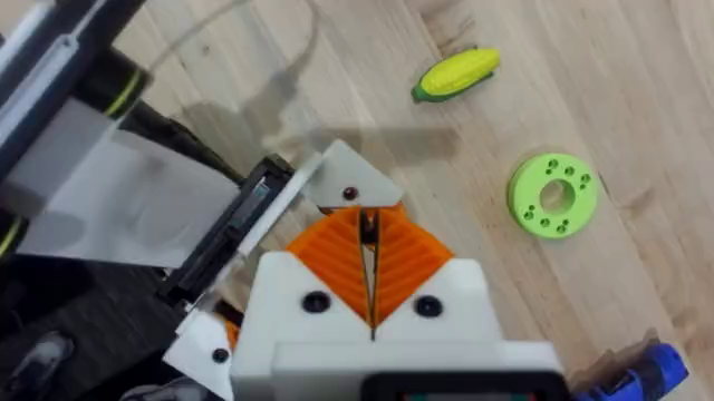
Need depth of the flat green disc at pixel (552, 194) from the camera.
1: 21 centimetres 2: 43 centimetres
2
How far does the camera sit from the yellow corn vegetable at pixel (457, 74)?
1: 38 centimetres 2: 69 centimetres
1
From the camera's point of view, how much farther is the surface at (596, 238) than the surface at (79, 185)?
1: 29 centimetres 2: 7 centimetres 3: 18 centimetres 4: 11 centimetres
1
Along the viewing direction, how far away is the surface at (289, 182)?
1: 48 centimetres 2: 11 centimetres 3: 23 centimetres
3
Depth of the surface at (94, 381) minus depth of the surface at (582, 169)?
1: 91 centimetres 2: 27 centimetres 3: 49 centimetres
1
